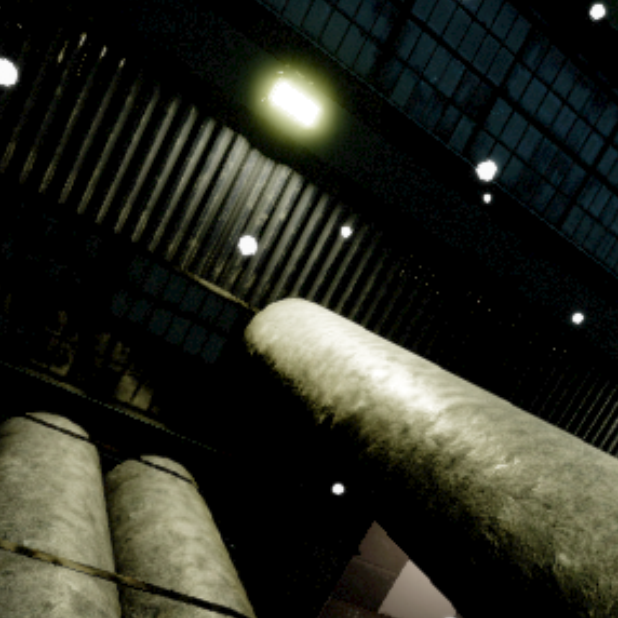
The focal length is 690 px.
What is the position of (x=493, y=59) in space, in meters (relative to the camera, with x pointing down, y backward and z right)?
(-2.33, -7.49, 1.82)

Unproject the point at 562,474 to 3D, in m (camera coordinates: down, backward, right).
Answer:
(0.72, -2.87, 1.09)

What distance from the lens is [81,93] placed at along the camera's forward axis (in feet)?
20.4

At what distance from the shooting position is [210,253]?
22.1ft

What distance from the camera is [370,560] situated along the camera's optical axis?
10273 millimetres

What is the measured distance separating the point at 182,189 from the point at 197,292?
3.14 feet

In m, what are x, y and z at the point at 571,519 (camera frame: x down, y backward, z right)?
(0.83, -2.60, 1.04)

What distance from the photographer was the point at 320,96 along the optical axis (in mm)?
6847

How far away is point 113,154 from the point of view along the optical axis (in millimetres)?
6347

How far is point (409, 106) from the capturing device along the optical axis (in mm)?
7291

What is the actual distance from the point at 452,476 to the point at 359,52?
16.0 feet

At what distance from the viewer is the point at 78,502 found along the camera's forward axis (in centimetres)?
471

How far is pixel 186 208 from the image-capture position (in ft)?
21.7

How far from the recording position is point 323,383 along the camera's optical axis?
4.94 metres

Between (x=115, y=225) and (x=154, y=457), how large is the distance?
84.7 inches

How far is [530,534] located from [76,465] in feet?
12.7
